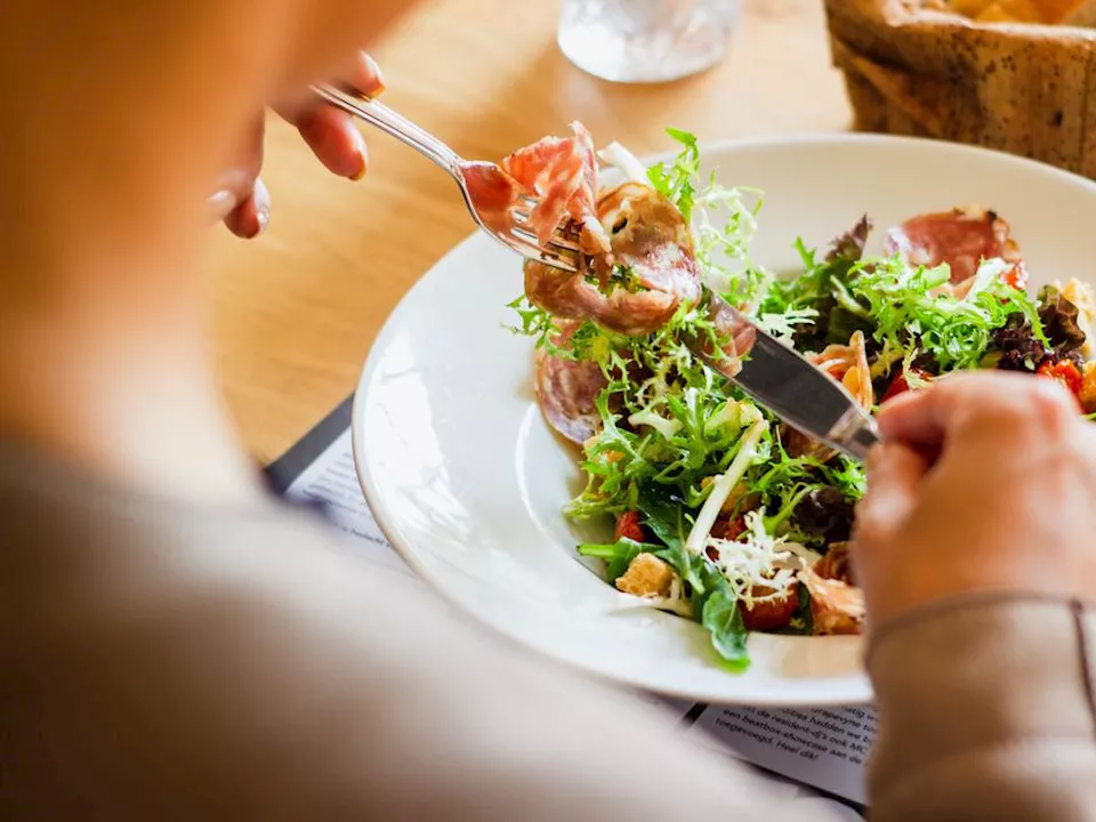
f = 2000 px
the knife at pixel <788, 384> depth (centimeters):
61.4
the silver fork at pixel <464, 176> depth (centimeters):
61.3
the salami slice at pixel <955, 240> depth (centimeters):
72.8
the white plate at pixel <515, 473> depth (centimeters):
66.2
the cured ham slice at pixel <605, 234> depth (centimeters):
61.7
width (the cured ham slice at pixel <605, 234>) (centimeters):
4.8
